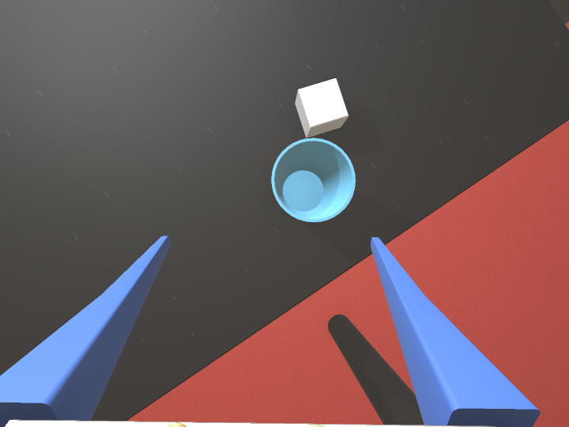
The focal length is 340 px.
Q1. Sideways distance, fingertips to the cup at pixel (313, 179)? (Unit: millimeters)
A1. Best guess: 42 millimeters right.

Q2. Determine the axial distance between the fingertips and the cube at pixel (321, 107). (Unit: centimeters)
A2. About 28.6 centimeters.

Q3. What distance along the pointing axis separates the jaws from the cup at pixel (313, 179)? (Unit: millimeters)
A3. The cup at pixel (313, 179) is 282 millimeters ahead.

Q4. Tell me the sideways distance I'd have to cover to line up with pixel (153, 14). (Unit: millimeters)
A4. 177 millimeters left, roughly.

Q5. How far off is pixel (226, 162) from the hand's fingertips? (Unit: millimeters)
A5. Approximately 309 millimeters.

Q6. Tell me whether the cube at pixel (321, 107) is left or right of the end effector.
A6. For the cube at pixel (321, 107), it's right.

